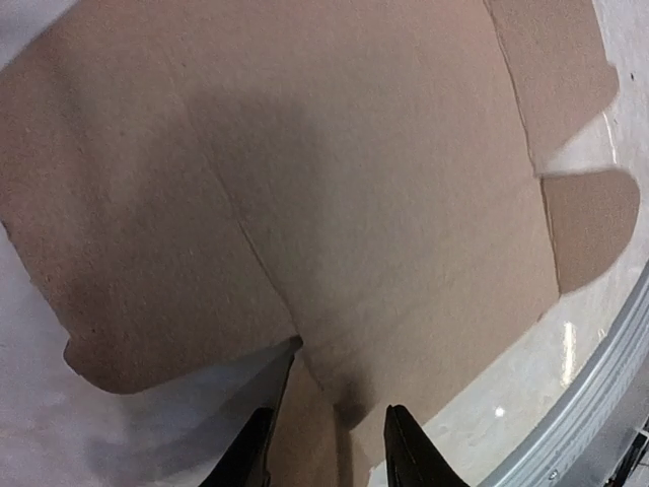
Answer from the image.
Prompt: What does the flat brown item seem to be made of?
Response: Cardboard

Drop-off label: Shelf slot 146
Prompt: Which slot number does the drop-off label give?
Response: The label gives slot 146.

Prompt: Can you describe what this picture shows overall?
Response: A flattened piece of brown cardboard with creases and flaps lies on a pale, shiny surface. Two dark pointed gripper fingers reach in from the bottom, and a curved silvery rim runs along the lower right.

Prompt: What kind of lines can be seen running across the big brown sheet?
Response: It has crease lines where it has been folded.

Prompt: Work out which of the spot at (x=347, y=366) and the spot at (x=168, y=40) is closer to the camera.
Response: The spot at (x=168, y=40)

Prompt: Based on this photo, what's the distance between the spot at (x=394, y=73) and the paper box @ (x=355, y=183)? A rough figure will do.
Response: Around 0.03 m

